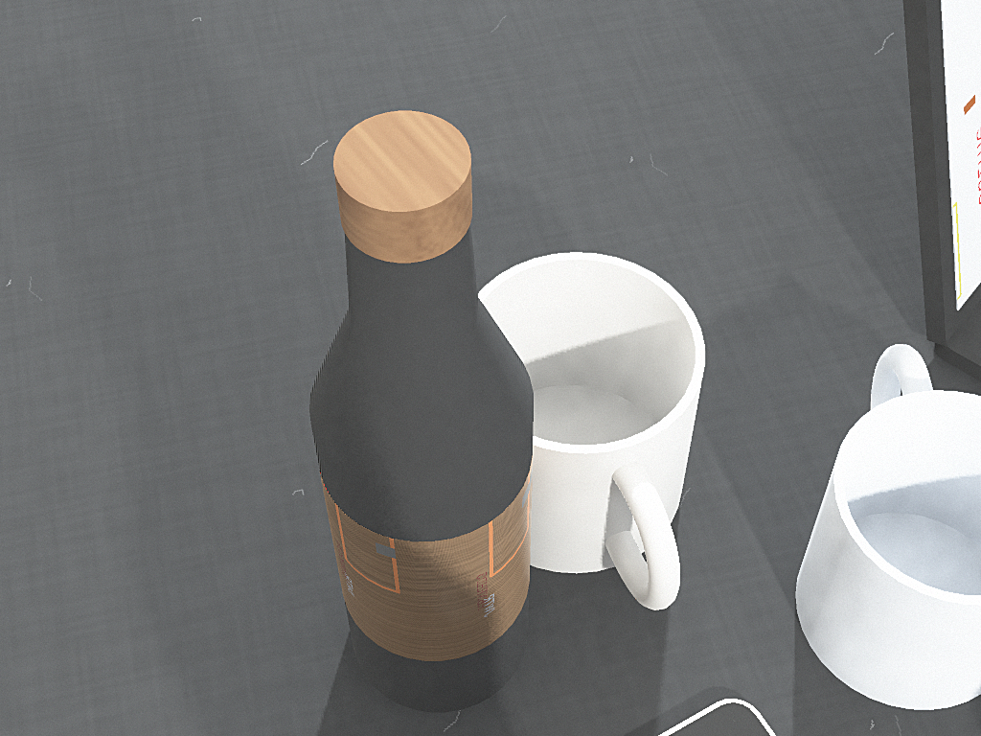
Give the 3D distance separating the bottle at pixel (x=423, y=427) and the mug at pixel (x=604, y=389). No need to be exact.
20 cm.

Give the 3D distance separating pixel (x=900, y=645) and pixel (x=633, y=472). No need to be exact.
10 cm.

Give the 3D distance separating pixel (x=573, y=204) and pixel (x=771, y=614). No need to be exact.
20 cm.

